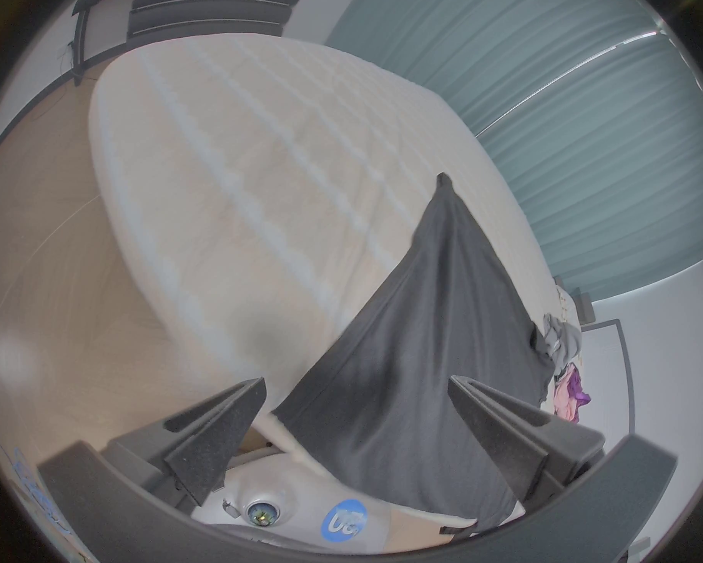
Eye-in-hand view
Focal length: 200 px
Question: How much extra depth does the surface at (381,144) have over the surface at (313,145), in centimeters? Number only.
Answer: 6.7

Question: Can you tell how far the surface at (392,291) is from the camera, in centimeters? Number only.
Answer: 17.8

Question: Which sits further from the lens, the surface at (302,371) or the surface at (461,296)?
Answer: surface at (461,296)

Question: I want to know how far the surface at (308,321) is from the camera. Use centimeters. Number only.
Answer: 13.4

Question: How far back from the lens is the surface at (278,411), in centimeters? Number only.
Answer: 10.8

